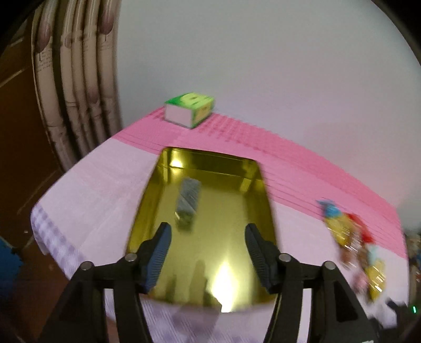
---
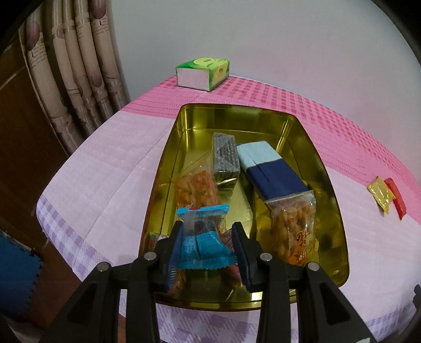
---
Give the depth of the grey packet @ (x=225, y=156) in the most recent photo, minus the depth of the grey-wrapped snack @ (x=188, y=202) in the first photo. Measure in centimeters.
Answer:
-4.7 cm.
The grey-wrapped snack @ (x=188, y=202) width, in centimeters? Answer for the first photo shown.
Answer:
2.9 cm.
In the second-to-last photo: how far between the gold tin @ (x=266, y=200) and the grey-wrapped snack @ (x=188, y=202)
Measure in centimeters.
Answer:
11.5 cm.
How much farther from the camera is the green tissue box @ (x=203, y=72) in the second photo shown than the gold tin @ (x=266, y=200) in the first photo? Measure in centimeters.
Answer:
8.1 cm.
